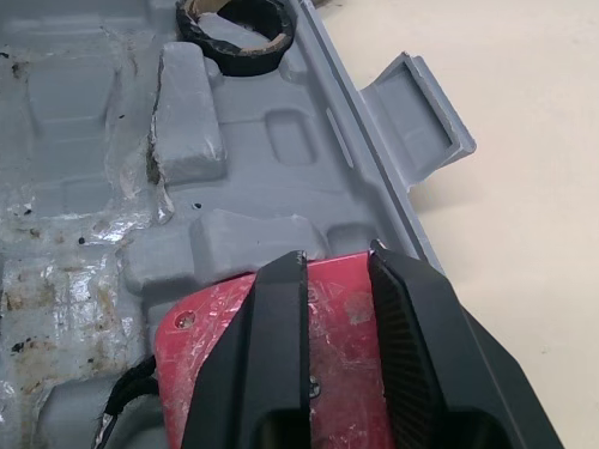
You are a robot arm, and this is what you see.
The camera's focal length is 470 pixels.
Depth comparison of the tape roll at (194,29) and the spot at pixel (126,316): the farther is the tape roll at (194,29).
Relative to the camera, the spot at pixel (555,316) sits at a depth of 13.4 centimetres.
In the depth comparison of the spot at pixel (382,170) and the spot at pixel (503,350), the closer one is the spot at pixel (503,350).
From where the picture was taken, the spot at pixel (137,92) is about 15.6 centimetres away.
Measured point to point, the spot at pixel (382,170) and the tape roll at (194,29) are 8.7 centimetres apart.
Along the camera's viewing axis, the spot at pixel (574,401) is 12.1 centimetres out.
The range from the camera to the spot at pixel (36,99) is 14.9 centimetres.
